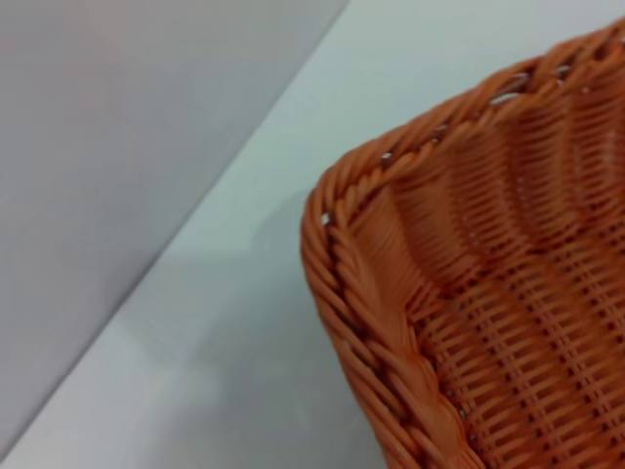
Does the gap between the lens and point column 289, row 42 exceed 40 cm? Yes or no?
No.
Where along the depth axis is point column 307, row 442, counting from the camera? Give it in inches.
Close to 10.9 in.
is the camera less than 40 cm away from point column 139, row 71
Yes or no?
Yes.
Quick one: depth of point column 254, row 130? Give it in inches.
Roughly 13.5 in from the viewpoint.
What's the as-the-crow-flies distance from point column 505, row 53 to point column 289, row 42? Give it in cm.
They're about 12.4 cm apart.
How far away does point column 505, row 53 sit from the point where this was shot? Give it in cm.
It's 34.4 cm away.
